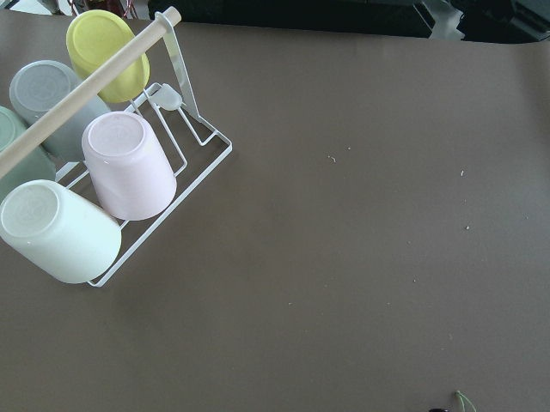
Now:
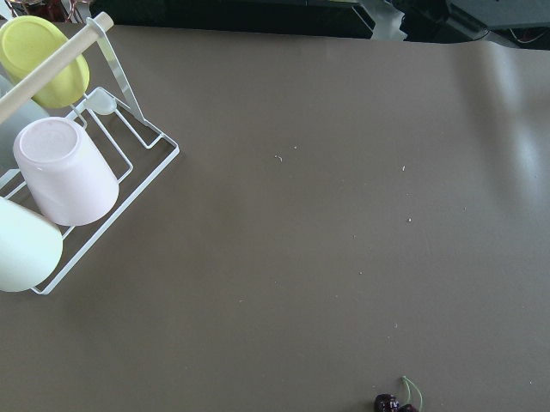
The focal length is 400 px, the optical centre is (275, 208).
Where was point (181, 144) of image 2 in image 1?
[234, 142]
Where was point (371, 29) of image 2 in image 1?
[430, 28]
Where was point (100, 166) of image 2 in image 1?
[162, 161]
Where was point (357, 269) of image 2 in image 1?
[411, 276]
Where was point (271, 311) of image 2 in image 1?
[321, 315]
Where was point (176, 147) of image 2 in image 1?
[229, 144]
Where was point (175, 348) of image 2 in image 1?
[224, 347]
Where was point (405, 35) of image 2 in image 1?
[462, 35]
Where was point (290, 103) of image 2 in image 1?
[345, 103]
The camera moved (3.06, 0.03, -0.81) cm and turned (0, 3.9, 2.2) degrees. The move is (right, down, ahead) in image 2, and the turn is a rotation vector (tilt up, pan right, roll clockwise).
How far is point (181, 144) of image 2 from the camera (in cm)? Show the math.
Match in image 1: (234, 142)
Lens distortion: small
Corrected for the turn = (234, 142) rotated by (0, -3.9, -2.2) degrees = (204, 144)
Disparity in x = 204 - 181 = 23 px
Pixels from centre = 204 - 275 = -71 px
Depth = (focal length * move right - pixels from centre * move ahead) / disparity = (400 * 3.06 - (-71) * (-0.81)) / 23 = (1224 - 57.51) / 23 = 1166.49 / 23 = 50.7 cm
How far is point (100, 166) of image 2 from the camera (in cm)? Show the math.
Match in image 1: (162, 161)
Lens distortion: small
Corrected for the turn = (162, 161) rotated by (0, -3.9, -2.2) degrees = (130, 165)
Disparity in x = 130 - 100 = 30 px
Pixels from centre = 130 - 275 = -145 px
Depth = (focal length * move right - pixels from centre * move ahead) / disparity = (400 * 3.06 - (-145) * (-0.81)) / 30 = (1224 - 117.45) / 30 = 1106.55 / 30 = 36.9 cm
